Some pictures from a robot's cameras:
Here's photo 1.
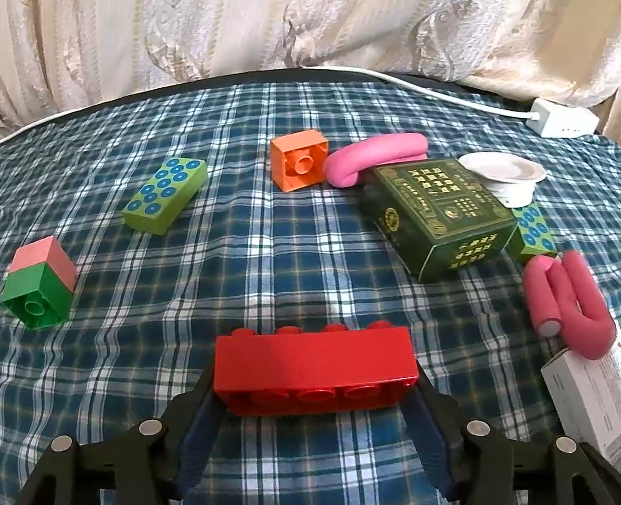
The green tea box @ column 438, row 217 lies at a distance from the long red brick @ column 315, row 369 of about 4 in.
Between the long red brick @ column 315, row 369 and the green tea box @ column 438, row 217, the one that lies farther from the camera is the green tea box.
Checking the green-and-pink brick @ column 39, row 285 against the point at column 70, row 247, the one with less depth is the green-and-pink brick @ column 39, row 285.
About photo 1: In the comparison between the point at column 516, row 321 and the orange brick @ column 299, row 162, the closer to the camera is the point at column 516, row 321.
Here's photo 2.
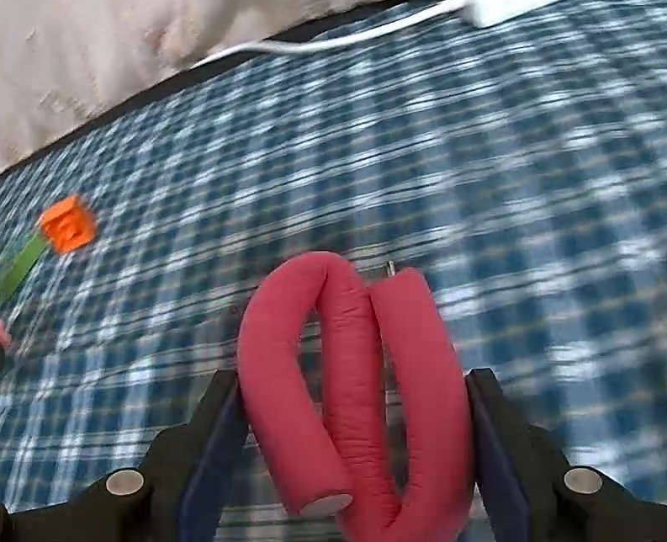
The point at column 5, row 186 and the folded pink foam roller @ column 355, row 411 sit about 23 in from each other.
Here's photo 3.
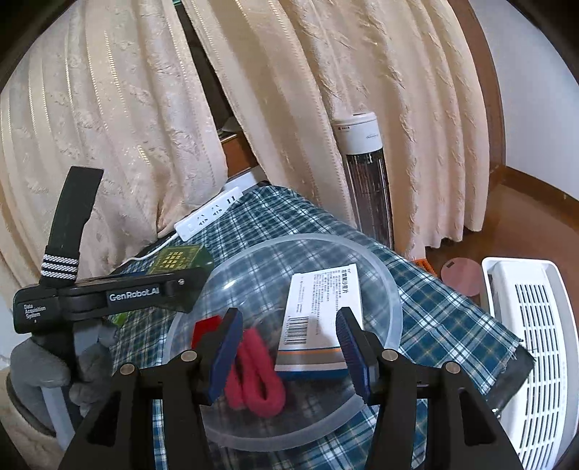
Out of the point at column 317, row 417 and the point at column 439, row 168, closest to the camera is the point at column 317, row 417.
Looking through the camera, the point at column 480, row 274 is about 33 in away.
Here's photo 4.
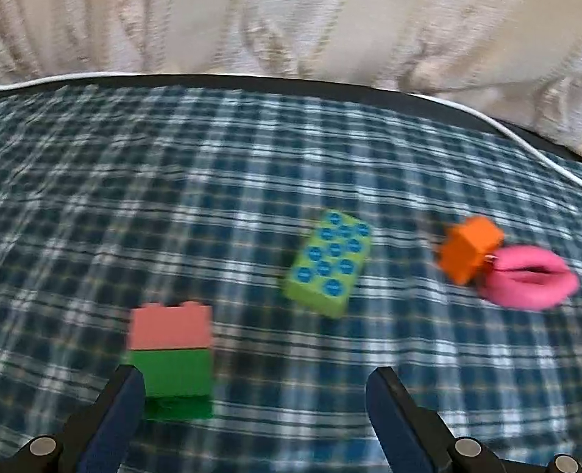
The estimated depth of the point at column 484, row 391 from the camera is 6 in.
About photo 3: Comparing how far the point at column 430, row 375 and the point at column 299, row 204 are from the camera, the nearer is the point at column 430, row 375.
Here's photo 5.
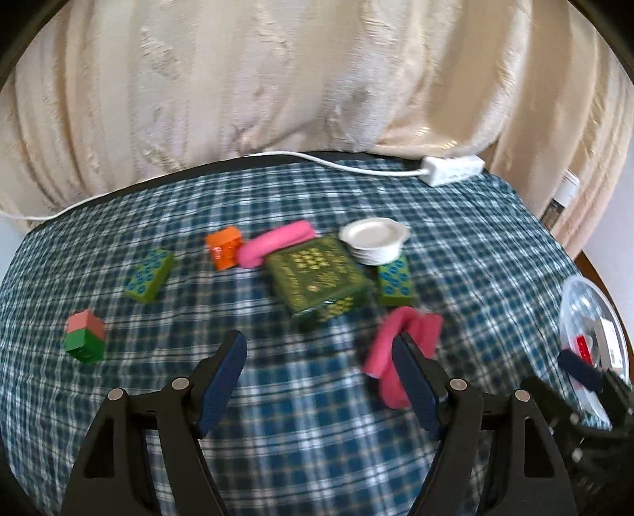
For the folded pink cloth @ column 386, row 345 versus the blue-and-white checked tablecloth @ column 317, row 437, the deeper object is the folded pink cloth.
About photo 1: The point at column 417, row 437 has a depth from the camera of 3 in.
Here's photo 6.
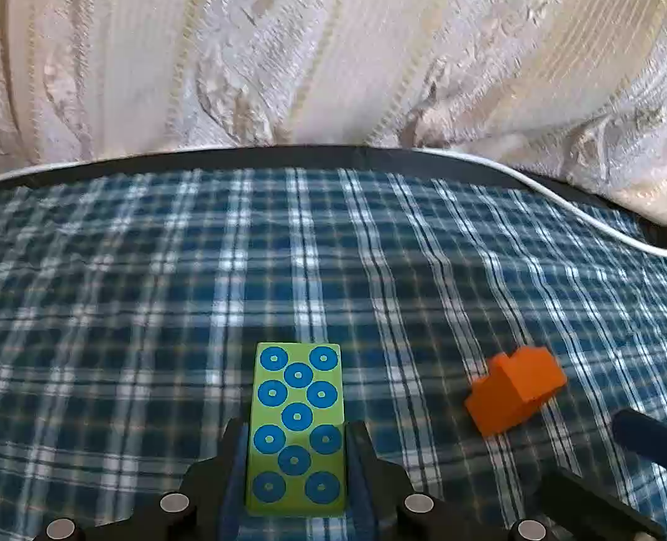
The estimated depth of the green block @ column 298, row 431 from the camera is 4 in.
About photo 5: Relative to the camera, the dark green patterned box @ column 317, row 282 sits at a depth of 7 in.
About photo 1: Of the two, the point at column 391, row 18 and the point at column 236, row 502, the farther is the point at column 391, row 18.
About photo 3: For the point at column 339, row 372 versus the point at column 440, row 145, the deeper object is the point at column 440, row 145.
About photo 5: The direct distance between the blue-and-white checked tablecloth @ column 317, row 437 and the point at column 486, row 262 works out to 10 in.
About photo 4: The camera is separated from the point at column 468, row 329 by 7 in.
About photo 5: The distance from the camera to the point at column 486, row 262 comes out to 10 in.
